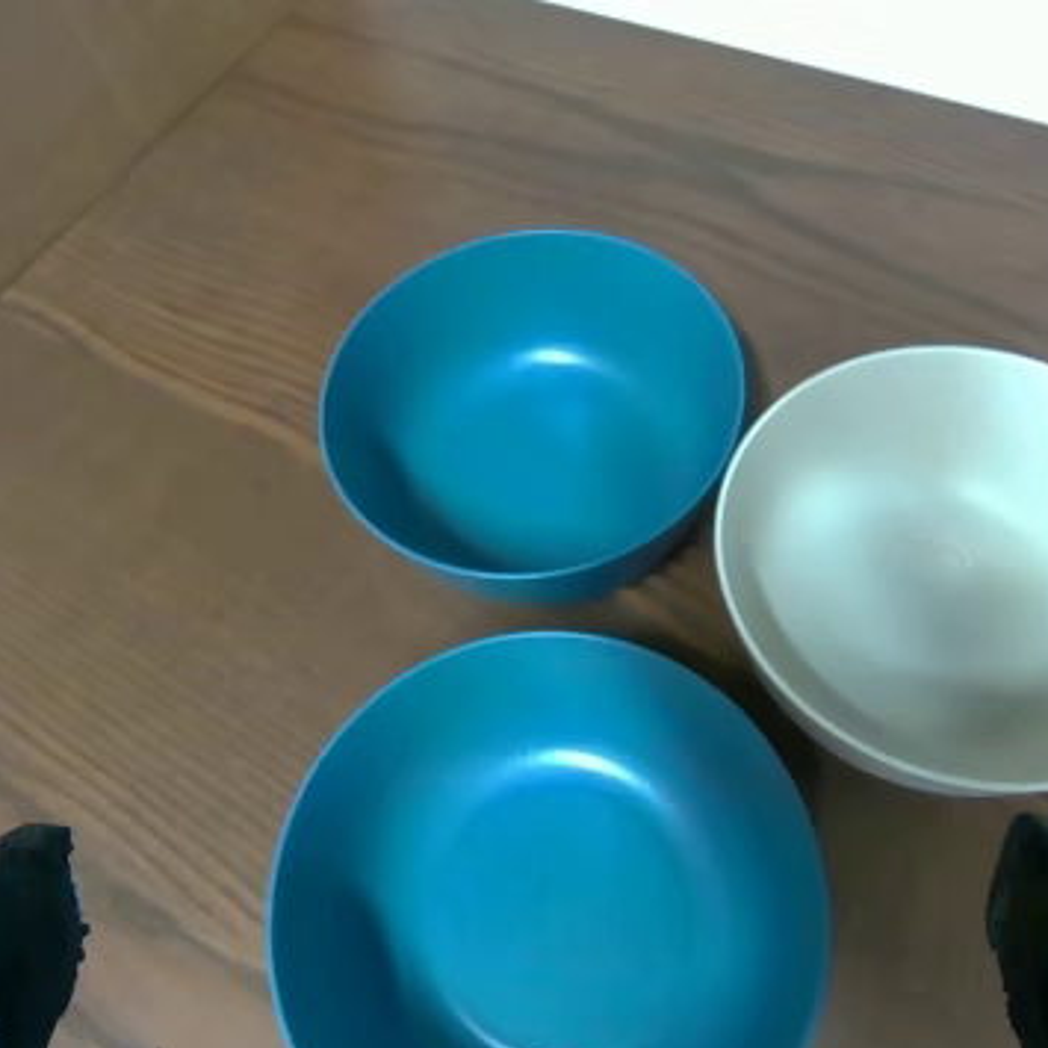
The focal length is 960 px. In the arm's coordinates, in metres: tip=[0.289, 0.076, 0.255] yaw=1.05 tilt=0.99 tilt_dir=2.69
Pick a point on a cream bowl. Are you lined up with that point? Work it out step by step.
Cream bowl: at (981, 562)
Spot straight below the gripper: (586, 1026)
Error right in the picture ≈ 0.163 m
Error up in the picture ≈ 0.167 m
Picture right, in the arm's axes = (cos(yaw), sin(yaw)) = (cos(1.05), sin(1.05)) = (0.498, 0.867)
Picture up, in the arm's axes = (-sin(yaw), cos(yaw)) = (-0.867, 0.498)
Move = error right × picture right + error up × picture up = 0.163 × (0.498, 0.867) + 0.167 × (-0.867, 0.498) = (-0.064, 0.224) m
Target = tip + move = (0.289, 0.076) + (-0.064, 0.224) = (0.225, 0.300) m
Distance to move = √((-0.064)² + 0.224²) = 0.233 m
Lined up (within 0.02 m)? 0.233 ≥ 0.02, so no
